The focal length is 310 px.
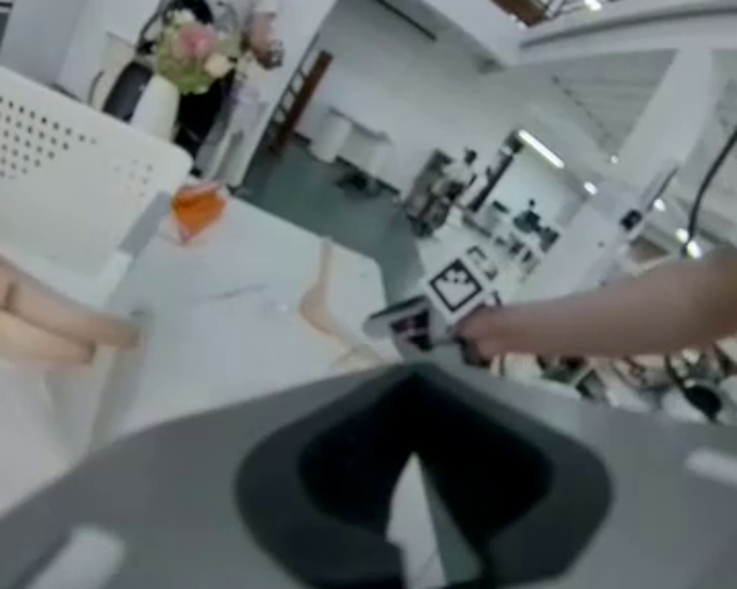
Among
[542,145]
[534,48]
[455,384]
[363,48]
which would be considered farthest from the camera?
[542,145]

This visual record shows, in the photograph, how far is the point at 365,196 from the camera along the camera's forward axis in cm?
375.8

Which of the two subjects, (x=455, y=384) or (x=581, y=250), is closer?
(x=455, y=384)

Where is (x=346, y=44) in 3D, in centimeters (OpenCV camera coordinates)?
(-37.0, -310.9, 310.4)

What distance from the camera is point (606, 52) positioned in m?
1.372

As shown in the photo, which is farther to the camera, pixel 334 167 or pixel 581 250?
pixel 334 167

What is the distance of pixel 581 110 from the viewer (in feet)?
9.851

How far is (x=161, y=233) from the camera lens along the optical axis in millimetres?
466

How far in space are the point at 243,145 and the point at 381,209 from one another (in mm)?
2206

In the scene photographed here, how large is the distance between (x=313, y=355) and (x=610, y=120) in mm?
4323

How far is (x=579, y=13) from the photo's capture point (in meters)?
1.576

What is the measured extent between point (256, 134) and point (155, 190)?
6.192ft

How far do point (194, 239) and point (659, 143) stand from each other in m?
1.839

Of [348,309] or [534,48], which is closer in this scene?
[348,309]

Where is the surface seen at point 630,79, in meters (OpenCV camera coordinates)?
(2.126, -1.634, 1.558)

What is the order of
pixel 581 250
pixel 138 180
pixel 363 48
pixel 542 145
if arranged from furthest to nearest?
pixel 542 145
pixel 363 48
pixel 581 250
pixel 138 180

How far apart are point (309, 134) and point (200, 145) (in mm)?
2973

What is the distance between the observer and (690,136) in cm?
90.9

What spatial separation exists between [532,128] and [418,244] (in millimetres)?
2815

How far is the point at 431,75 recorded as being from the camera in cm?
341.3

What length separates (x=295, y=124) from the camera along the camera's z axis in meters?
3.055

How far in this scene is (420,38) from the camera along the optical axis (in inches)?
121.43

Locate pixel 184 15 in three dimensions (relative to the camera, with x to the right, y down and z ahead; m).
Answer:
(-0.336, -0.440, 0.355)
